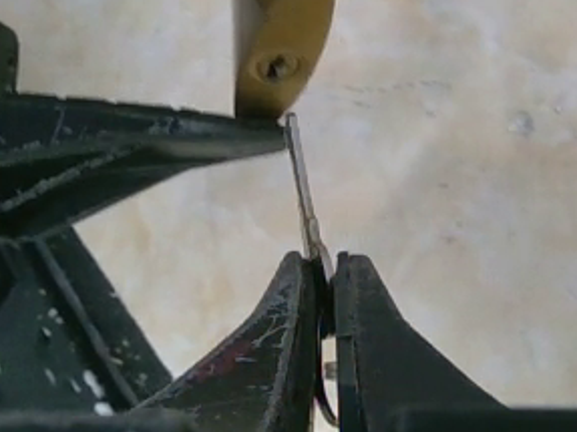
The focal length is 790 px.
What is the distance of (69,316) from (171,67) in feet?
0.42

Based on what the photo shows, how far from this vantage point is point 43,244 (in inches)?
16.43

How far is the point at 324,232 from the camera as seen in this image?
0.989ft

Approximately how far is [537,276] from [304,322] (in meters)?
0.16

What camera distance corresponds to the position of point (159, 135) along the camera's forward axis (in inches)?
6.90

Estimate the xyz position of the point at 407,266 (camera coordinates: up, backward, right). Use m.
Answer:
(-0.017, -0.275, 0.042)

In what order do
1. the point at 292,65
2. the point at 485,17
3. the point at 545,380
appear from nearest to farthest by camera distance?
the point at 292,65 → the point at 545,380 → the point at 485,17

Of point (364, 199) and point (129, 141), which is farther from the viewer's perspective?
point (364, 199)

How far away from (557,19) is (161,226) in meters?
0.19

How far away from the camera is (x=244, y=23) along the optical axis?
179mm

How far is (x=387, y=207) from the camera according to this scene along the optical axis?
0.29 metres

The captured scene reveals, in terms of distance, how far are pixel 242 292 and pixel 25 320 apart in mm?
136

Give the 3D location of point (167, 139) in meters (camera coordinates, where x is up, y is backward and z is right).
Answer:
(0.017, -0.176, -0.026)

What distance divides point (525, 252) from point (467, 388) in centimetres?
17.5

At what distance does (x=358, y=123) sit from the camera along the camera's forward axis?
11.94 inches

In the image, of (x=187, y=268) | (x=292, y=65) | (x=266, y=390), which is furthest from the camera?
(x=187, y=268)

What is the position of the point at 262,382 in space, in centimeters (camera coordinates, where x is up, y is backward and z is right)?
(-1.8, -8.8, -0.3)

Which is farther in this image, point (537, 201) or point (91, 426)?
point (537, 201)

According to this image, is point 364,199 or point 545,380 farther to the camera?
point 364,199

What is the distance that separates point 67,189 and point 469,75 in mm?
151

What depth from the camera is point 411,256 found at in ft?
0.90

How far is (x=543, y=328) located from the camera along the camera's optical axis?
240 mm

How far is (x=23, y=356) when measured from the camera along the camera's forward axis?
39.1 centimetres
